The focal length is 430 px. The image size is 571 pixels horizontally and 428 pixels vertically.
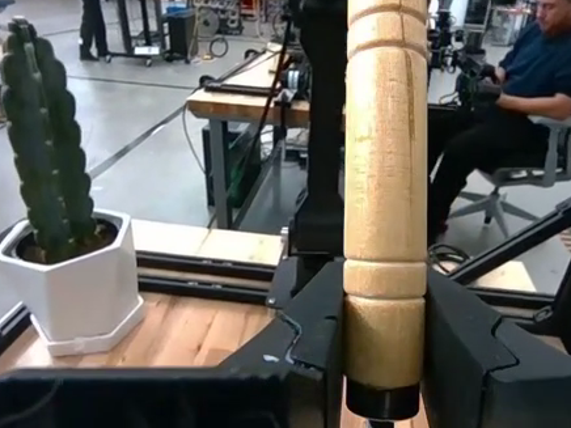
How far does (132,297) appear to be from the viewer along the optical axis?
0.58 m

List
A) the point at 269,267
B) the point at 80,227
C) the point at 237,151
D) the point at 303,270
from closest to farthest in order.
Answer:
1. the point at 80,227
2. the point at 303,270
3. the point at 269,267
4. the point at 237,151

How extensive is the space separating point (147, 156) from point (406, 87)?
3312 millimetres

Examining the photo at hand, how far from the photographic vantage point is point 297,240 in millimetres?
569

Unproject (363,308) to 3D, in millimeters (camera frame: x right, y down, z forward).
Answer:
(17, 20, 88)

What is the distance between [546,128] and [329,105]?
1.38 meters

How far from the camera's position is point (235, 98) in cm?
163.8

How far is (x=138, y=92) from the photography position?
4658mm

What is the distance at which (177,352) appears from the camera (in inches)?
21.90

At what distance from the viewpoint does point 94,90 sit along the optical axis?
463.7 centimetres

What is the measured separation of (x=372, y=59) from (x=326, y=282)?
50 millimetres

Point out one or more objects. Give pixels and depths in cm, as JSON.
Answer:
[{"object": "table", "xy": [240, 105], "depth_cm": 158.3}]

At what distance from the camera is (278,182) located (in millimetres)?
2593

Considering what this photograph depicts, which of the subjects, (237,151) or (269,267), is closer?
(269,267)

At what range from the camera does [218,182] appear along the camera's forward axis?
1.75 metres

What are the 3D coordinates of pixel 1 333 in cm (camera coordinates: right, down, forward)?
(-34.3, 14.6, 55.7)

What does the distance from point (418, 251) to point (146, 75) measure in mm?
5562

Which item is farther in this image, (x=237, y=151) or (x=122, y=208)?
(x=122, y=208)
